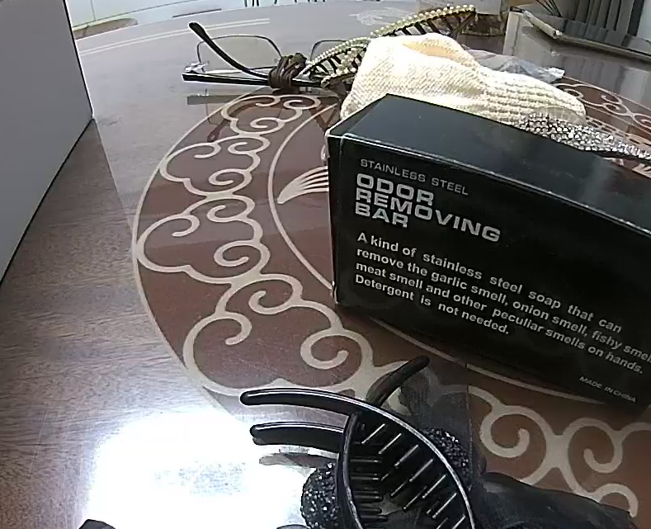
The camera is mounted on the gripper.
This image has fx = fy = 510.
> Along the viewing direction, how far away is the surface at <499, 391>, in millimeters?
133 millimeters
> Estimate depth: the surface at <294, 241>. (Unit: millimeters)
182 millimeters
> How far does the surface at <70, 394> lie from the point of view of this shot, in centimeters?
13.5 centimeters
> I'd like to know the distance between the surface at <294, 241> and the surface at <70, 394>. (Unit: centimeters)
9.2 centimeters
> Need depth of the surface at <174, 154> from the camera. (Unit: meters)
0.237 meters
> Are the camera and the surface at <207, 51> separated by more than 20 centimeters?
yes
